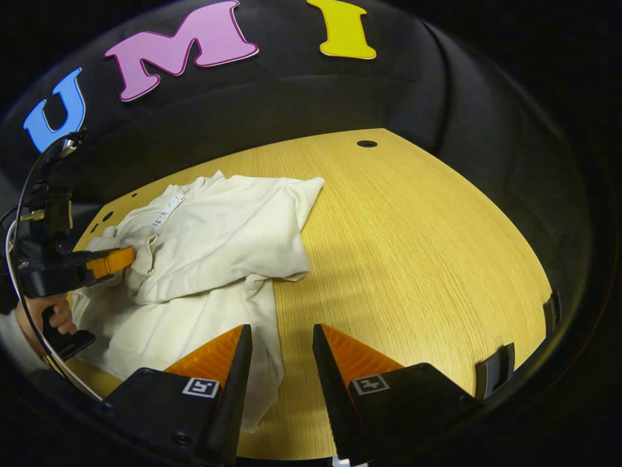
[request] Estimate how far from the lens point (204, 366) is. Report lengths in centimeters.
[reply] around 7.9 cm
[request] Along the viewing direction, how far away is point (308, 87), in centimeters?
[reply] around 43.0 cm
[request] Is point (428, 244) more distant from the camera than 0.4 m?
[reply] no
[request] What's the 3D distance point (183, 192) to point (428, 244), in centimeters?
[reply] around 51.4 cm
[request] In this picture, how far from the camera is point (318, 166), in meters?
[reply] around 0.436 m
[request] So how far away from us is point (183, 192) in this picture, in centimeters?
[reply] around 42.4 cm
